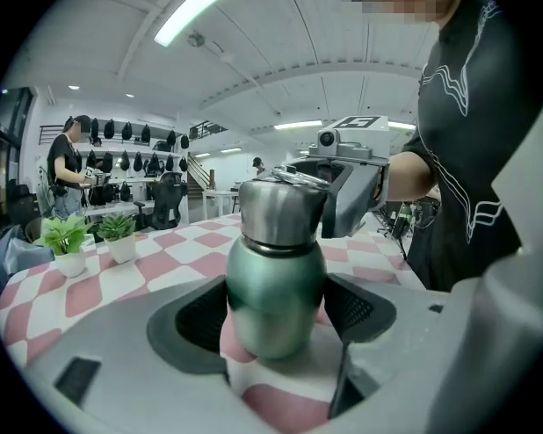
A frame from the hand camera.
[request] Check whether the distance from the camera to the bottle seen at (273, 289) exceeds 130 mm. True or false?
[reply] false
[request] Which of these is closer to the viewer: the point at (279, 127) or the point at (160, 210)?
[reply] The point at (160, 210) is nearer the lens.
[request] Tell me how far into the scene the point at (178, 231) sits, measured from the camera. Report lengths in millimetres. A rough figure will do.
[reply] Around 331 mm.
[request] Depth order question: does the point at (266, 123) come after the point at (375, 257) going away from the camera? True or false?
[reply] true
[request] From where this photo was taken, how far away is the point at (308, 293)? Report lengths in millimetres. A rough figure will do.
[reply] 83 mm from the camera.
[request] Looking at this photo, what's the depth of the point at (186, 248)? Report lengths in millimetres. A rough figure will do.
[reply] Looks like 252 mm.
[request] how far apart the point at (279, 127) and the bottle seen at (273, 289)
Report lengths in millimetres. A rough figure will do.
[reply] Just about 3700 mm.
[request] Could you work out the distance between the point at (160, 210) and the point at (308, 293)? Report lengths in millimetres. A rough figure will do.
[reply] It's about 1938 mm.
